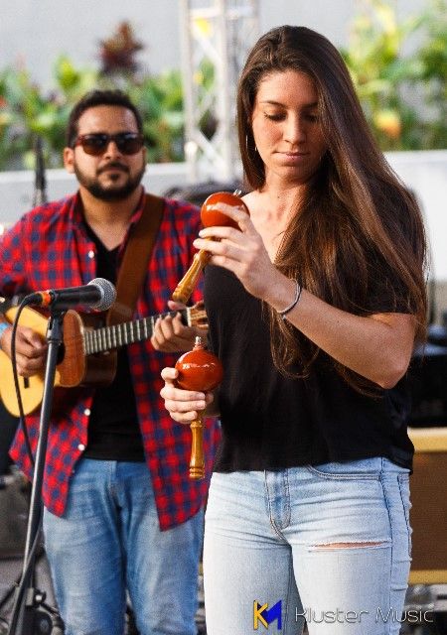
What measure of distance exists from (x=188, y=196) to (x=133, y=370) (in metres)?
4.88

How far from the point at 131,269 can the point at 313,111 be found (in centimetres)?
195

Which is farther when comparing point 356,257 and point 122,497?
point 122,497

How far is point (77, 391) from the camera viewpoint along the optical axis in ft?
17.4

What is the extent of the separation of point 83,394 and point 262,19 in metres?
18.6

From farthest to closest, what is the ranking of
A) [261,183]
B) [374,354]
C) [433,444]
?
1. [433,444]
2. [261,183]
3. [374,354]

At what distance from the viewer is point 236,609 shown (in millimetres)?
3413

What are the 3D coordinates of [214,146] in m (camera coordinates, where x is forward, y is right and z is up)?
(14.76, -0.09, 1.55)

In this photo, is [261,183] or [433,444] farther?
[433,444]

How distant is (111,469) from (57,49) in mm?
19230

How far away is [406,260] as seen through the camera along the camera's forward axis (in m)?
3.35

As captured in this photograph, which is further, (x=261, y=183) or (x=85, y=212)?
(x=85, y=212)

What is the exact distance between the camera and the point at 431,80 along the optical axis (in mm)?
20864

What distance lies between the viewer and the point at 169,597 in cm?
514

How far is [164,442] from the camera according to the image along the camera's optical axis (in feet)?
17.0

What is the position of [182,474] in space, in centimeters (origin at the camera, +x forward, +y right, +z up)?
(521, -13, -50)

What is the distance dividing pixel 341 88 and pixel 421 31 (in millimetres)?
18977

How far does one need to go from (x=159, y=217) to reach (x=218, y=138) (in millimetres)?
8868

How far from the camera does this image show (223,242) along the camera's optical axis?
3.05 m

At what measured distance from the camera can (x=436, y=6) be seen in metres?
20.7

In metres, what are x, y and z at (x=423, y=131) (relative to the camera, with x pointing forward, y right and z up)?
(20.34, 2.50, 2.33)

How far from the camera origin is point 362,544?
3249 mm

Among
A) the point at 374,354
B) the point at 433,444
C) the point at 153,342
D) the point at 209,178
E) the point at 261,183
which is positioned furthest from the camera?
the point at 209,178
